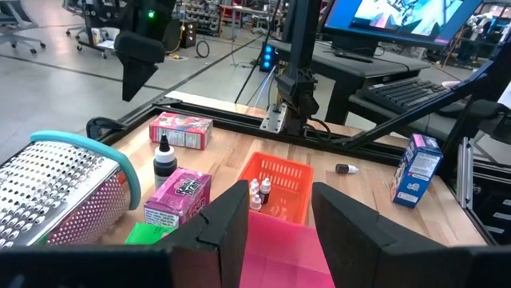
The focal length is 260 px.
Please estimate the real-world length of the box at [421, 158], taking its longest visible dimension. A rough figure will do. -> 134mm
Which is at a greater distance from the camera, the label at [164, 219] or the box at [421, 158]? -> The box
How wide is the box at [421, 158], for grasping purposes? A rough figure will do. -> 64mm
